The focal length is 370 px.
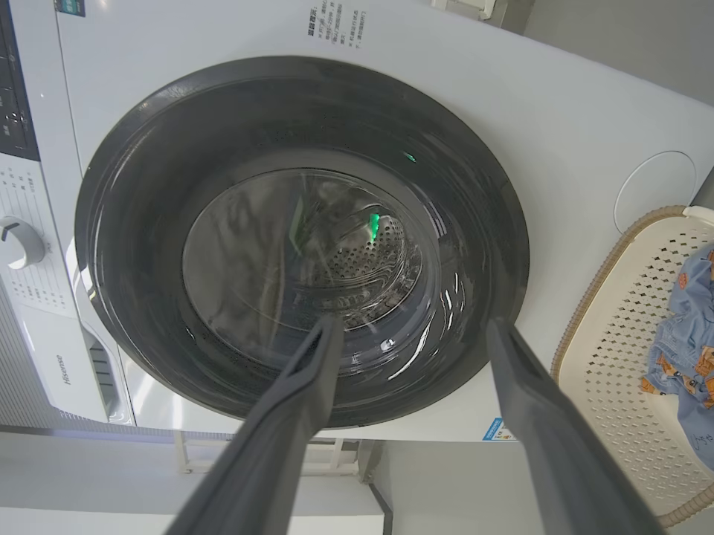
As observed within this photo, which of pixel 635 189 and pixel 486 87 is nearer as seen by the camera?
pixel 486 87

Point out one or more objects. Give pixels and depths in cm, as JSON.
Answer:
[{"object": "knob", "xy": [13, 241], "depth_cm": 38.7}]

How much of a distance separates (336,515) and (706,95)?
160.0 centimetres

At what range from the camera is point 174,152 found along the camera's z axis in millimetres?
321

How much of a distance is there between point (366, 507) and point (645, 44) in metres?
1.653

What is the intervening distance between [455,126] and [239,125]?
17.7 centimetres

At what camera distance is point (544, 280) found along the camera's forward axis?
17.03 inches

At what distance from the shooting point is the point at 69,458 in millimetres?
1289

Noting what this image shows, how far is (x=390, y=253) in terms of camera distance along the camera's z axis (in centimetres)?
45.4

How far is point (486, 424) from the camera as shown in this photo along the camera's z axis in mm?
578

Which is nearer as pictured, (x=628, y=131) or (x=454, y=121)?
(x=454, y=121)

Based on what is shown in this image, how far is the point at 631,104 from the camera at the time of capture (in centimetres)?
32.5

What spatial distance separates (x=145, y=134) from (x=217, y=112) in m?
0.059

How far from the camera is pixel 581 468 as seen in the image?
5.8cm

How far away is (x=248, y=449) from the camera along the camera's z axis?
0.222 feet

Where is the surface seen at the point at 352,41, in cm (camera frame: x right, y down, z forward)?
(-0.3, -18.7, 30.3)

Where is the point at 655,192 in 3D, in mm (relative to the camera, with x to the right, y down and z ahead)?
(337, -86, 372)
